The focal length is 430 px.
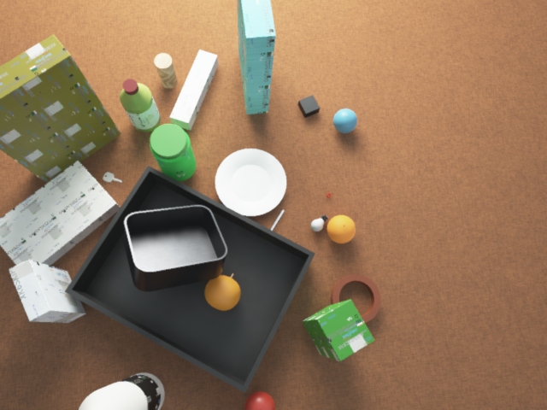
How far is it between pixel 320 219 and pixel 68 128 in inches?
21.96

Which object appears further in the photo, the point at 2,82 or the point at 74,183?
the point at 74,183

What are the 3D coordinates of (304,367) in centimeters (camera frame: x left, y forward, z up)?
(-6.5, 90.1, -33.9)

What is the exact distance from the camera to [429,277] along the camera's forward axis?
3.181 feet

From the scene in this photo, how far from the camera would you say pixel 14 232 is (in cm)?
90.3

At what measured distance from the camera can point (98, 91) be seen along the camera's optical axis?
3.434 ft

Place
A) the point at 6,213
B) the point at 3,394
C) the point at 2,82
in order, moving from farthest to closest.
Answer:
the point at 6,213 → the point at 3,394 → the point at 2,82

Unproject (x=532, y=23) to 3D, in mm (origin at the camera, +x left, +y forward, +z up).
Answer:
(-704, 1179, 494)

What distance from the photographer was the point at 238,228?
971 mm

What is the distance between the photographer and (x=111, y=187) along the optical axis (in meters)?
0.983

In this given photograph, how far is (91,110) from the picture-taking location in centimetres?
87.6

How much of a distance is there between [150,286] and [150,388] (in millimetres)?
184

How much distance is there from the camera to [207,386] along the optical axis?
88.0 cm

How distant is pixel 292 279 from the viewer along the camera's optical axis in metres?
0.947

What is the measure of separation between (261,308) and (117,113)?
571mm

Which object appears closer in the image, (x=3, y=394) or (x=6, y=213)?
(x=3, y=394)

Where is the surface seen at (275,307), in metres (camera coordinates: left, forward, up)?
(-0.005, 0.929, -0.219)

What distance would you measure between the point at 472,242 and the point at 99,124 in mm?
873

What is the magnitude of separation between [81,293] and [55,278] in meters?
0.059

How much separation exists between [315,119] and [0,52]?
0.789 m

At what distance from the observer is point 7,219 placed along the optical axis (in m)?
0.909

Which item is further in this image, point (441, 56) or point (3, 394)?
point (441, 56)

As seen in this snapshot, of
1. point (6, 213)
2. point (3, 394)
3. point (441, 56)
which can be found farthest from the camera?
point (441, 56)
